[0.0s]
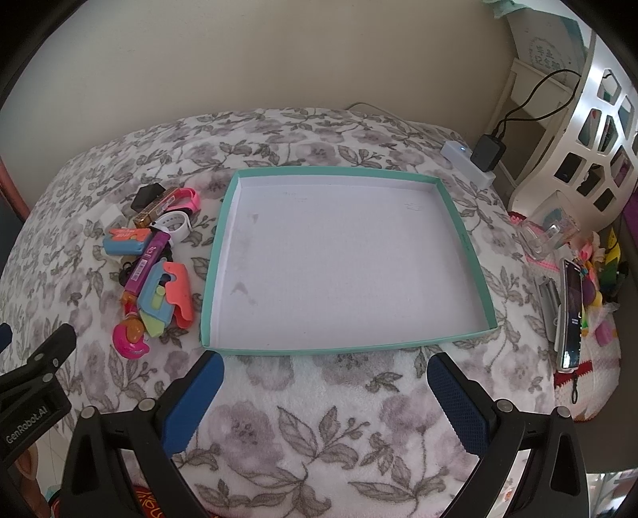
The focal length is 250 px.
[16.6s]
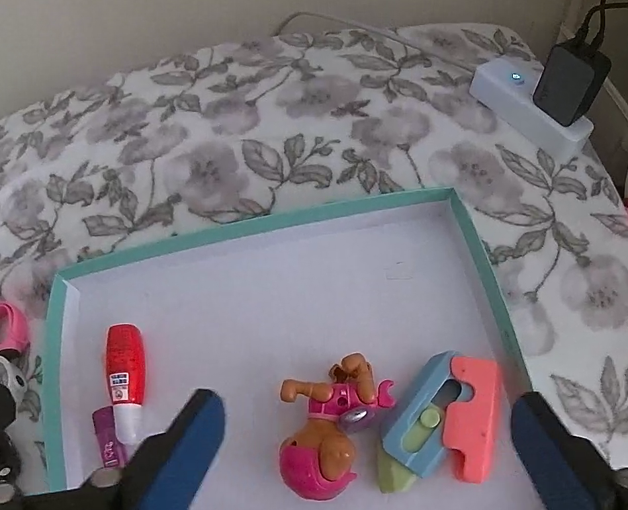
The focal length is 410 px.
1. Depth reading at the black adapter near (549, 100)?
The range from the camera to the black adapter near (549, 100) is 27.5 centimeters.
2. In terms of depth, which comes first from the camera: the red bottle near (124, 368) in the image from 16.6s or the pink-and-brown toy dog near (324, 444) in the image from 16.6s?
From the camera's viewpoint, the closer of the red bottle near (124, 368) in the image from 16.6s and the pink-and-brown toy dog near (324, 444) in the image from 16.6s is the pink-and-brown toy dog.
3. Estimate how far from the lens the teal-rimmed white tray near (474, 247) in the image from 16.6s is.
Relative to the camera, the teal-rimmed white tray near (474, 247) in the image from 16.6s sits at a depth of 23.8 centimeters.
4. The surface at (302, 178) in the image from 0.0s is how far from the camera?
The surface at (302, 178) in the image from 0.0s lies at roughly 30.8 centimeters from the camera.
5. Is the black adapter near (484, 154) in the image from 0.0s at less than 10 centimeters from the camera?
No
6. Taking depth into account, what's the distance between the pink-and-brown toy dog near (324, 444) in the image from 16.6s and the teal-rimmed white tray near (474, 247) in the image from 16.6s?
From the pink-and-brown toy dog near (324, 444) in the image from 16.6s to the teal-rimmed white tray near (474, 247) in the image from 16.6s it is 14.7 centimeters.
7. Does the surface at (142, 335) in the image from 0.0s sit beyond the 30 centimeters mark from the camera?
No
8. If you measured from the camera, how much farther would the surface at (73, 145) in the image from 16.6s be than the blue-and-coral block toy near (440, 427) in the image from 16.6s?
Subtracting the depth of the blue-and-coral block toy near (440, 427) in the image from 16.6s from that of the surface at (73, 145) in the image from 16.6s gives 17.5 centimeters.
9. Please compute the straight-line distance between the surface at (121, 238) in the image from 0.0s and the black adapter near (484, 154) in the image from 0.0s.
The actual distance between the surface at (121, 238) in the image from 0.0s and the black adapter near (484, 154) in the image from 0.0s is close to 55.7 centimeters.
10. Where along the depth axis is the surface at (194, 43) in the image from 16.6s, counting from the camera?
The distance from the camera to the surface at (194, 43) in the image from 16.6s is 44.0 centimeters.
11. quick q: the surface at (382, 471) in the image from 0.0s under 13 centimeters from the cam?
No
